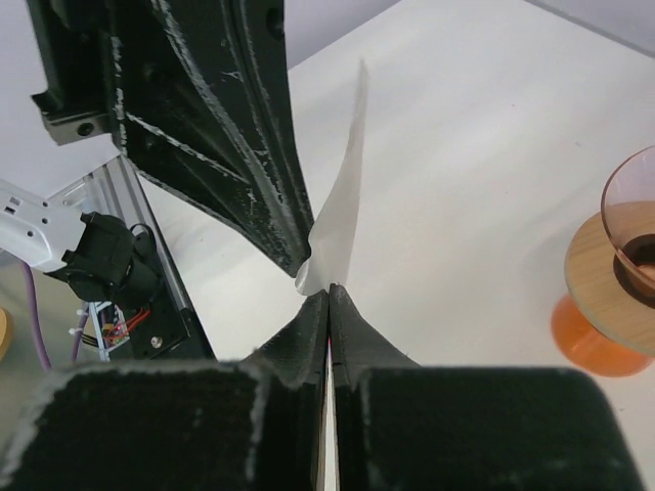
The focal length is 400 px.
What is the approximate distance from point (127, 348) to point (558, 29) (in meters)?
0.778

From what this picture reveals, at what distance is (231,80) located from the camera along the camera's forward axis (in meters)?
0.116

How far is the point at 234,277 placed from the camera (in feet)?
1.756

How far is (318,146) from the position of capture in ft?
2.012

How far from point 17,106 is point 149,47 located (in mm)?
653

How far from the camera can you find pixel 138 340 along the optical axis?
0.512 m

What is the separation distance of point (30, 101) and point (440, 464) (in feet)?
2.546

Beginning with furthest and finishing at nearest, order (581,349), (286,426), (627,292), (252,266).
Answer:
(252,266), (581,349), (627,292), (286,426)

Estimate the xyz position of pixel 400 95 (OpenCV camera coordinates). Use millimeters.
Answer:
(107, -238, 623)

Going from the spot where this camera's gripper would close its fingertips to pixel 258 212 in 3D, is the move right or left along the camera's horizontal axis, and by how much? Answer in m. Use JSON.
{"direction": "left", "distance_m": 0.024}

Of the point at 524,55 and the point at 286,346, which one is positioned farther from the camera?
the point at 524,55

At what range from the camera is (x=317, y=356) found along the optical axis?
0.083 m

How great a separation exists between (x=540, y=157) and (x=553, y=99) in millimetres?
104

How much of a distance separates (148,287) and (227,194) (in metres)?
0.432

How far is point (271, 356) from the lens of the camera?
0.082m

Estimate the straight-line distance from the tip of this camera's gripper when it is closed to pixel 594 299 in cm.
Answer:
22.7

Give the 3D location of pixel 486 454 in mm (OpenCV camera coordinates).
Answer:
(11, 15, 29)

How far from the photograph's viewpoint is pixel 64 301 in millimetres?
588

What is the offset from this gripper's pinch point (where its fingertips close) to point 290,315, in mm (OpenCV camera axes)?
(-50, 66, 338)

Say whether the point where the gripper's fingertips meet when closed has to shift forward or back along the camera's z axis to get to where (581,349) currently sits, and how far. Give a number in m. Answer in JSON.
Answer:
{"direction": "forward", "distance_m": 0.219}

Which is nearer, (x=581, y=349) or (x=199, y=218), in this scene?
(x=581, y=349)

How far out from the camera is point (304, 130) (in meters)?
0.638

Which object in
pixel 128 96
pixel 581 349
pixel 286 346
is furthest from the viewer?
pixel 581 349

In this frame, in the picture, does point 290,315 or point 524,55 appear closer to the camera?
point 290,315

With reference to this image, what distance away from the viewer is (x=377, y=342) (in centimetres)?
9.1

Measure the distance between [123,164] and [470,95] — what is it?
23.48 inches

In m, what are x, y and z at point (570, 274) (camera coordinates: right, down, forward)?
(0.175, 0.020, 0.292)
